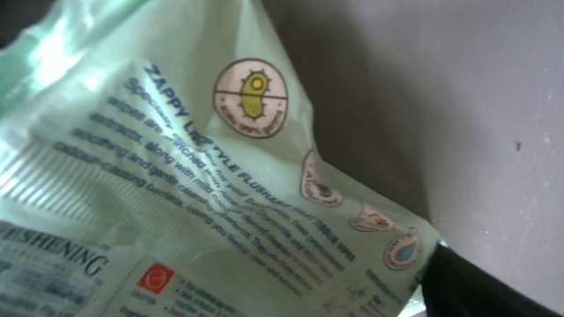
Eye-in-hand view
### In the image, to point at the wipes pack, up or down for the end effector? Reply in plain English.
Up, in the image.

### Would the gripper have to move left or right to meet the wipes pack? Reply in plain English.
Looks like left.

